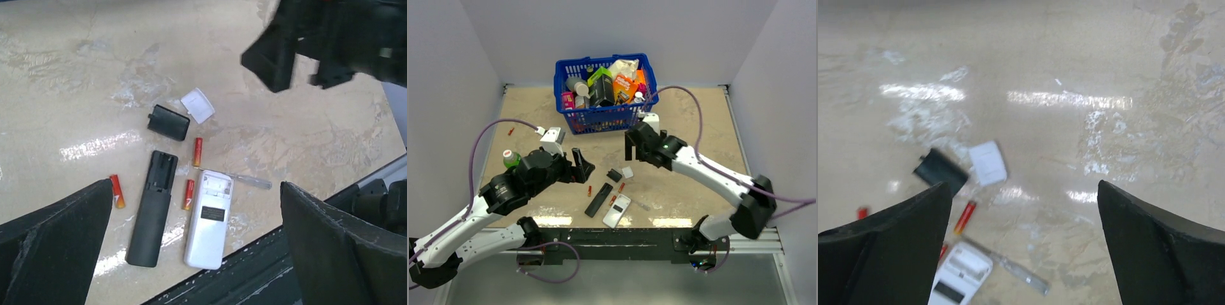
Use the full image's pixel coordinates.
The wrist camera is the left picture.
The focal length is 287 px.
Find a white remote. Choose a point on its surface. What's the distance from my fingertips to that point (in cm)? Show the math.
Where the fingertips would meet: at (195, 187), depth: about 14.8 cm
White remote: at (208, 218), depth: about 40.2 cm
Ahead = object depth - fingertip depth = 40.2 - 14.8 = 25.4 cm
Right of the fingertips: about 0.5 cm
Down from the fingertips: about 8.6 cm
Distance = sqrt(ahead^2 + right^2 + down^2) = sqrt(25.4^2 + 0.5^2 + 8.6^2) = 26.8 cm
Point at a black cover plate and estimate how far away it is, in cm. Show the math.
Pixel: (169, 122)
Edges: (148, 115), (187, 131)
Size in the image = sqrt((187 - 148)^2 + (131 - 115)^2) = 42 px
Physical size: about 6.0 cm
Distance from the camera = focal length * physical size / size in the image = 287 * 6.0 / 42 = 41.0 cm
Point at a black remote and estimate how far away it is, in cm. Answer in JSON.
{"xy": [151, 208], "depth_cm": 37.5}
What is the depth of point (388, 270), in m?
0.060
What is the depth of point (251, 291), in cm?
42.0
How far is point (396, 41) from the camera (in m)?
0.209
